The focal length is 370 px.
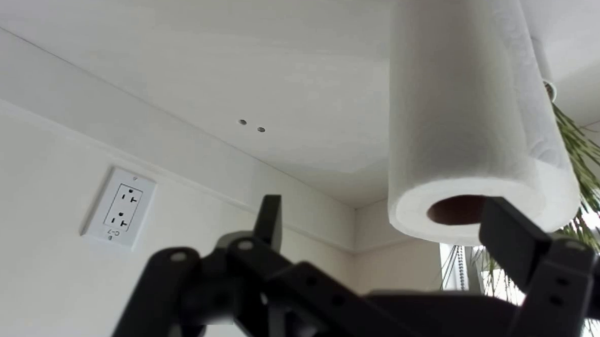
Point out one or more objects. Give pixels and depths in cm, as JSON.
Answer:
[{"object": "wall", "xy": [44, 229], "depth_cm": 49.5}]

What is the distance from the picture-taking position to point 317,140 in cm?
65.0

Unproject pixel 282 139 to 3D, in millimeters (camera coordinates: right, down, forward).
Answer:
(-30, -52, 662)

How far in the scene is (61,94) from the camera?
1.783ft

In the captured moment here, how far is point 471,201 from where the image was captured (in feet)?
0.767

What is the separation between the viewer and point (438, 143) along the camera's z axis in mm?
203

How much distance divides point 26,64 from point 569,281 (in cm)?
65.0

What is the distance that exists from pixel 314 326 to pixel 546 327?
47 mm

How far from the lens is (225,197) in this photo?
2.191 feet

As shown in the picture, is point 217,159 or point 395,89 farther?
point 217,159

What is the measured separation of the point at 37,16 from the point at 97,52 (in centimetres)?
7.6

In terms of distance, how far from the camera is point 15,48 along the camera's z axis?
1.733 feet

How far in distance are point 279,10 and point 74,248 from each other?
16.08 inches

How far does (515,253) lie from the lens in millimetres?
131

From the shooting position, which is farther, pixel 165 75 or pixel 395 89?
pixel 165 75

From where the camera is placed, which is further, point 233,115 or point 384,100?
point 233,115

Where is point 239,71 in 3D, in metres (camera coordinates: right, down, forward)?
(-0.086, -0.138, 0.532)

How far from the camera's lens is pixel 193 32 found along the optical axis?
483mm
